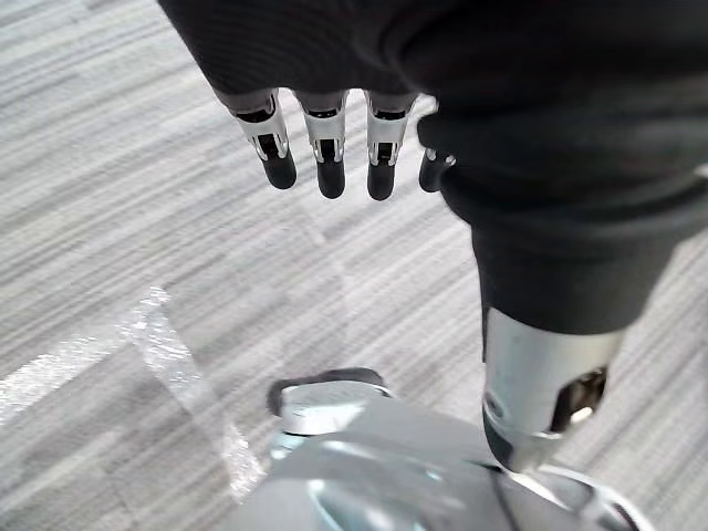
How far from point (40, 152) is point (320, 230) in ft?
1.509

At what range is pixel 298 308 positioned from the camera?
1.754 feet

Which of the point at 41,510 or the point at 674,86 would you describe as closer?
the point at 674,86

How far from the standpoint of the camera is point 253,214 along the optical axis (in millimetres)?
557

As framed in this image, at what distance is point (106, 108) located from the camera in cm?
56.2

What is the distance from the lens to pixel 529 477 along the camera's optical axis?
178 mm

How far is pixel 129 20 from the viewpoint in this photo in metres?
0.608

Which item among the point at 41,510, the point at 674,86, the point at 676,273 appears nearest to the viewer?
the point at 674,86

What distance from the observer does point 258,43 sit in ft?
0.235

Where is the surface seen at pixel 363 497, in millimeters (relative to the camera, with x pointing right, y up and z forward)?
(0, -132, 199)

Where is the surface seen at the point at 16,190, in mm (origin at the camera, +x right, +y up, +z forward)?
(-535, 130, 508)

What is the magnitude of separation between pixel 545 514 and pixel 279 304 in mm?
437

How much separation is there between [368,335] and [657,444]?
56.5cm

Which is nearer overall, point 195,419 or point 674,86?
point 674,86

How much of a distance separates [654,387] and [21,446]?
3.337ft

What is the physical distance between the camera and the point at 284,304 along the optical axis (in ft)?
1.747

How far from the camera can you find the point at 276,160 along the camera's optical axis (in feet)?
0.555

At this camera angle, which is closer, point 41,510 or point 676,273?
point 41,510

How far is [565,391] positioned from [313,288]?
493mm

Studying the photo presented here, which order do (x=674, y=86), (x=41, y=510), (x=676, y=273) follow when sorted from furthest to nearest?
(x=676, y=273)
(x=41, y=510)
(x=674, y=86)

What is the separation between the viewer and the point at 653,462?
588mm

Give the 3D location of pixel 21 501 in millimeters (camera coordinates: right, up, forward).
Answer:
(-449, -298, 423)

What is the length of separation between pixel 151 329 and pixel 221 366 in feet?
0.387
